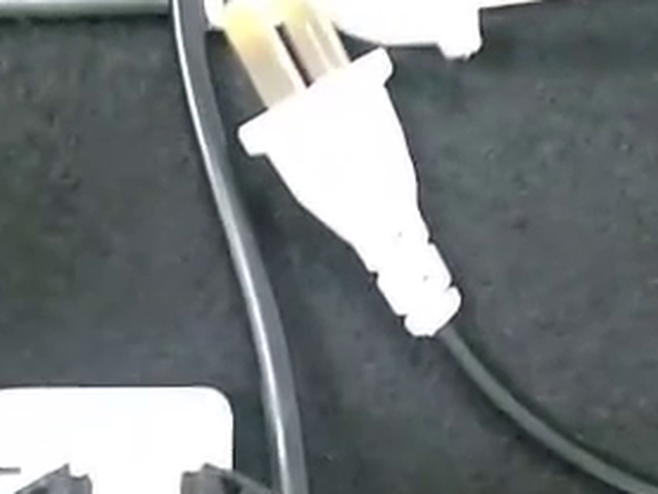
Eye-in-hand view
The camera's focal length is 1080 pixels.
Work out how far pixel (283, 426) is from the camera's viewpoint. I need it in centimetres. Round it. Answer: The camera is 15 centimetres from pixel (283, 426).
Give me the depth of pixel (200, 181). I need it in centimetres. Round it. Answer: Depth: 16 centimetres.
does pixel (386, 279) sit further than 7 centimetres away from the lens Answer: yes
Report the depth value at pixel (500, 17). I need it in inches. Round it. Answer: Depth: 7 inches.
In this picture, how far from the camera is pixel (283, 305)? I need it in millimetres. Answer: Pixel (283, 305) sits about 161 millimetres away.
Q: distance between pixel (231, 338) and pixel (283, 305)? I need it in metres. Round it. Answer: Approximately 0.01 metres.
